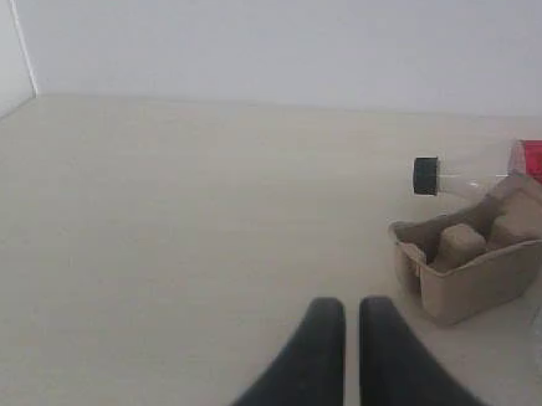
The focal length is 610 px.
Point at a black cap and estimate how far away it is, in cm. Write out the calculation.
Location: (425, 175)
Opposite edges: (425, 158), (425, 194)
Size in pixels = 194 - 158 = 36 px
Physical size: about 3.1 cm
Depth = focal length * physical size / size in pixels = 610 * 3.1 / 36 = 52.5 cm
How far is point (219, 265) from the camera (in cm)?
45.3
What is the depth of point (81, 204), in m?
0.524
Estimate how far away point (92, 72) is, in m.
0.707
